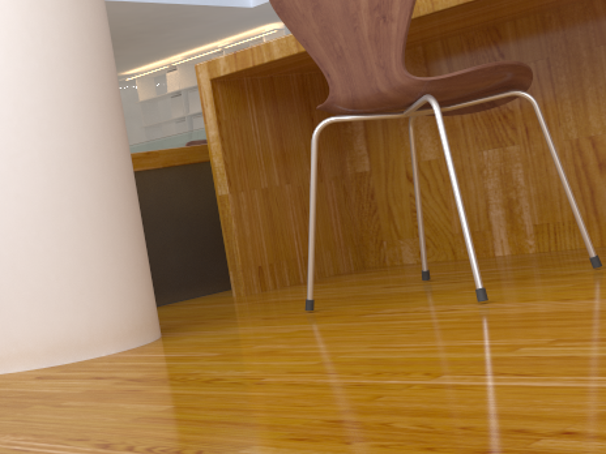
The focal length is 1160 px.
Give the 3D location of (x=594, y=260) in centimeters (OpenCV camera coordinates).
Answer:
(54, 6, 224)

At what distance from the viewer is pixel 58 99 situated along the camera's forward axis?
6.81 feet

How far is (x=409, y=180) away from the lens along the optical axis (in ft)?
10.1

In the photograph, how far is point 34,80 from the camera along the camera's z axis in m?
2.05

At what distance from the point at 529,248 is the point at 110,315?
1.17m

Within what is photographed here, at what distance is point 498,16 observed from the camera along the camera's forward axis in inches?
105

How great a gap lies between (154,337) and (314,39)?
2.11 feet

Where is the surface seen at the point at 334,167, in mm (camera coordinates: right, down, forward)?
(85, -162, 3194)

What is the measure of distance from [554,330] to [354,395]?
1.25ft

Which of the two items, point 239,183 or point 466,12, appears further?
point 239,183

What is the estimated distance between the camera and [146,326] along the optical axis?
2.19m

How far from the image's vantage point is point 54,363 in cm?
205

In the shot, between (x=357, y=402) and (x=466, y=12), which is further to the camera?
(x=466, y=12)

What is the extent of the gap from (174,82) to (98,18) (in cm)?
1261

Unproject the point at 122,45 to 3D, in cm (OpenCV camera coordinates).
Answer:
(-200, -202, 1273)

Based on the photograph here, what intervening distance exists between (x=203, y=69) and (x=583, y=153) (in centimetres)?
93

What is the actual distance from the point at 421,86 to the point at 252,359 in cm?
63

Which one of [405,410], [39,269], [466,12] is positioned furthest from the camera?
[466,12]

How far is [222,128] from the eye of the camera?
9.57 feet

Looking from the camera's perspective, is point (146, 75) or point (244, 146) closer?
point (244, 146)

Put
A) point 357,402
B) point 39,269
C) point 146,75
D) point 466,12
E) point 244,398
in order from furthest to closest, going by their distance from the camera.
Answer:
point 146,75
point 466,12
point 39,269
point 244,398
point 357,402

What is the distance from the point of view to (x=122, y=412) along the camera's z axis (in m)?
1.44

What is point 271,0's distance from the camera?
7.43 ft
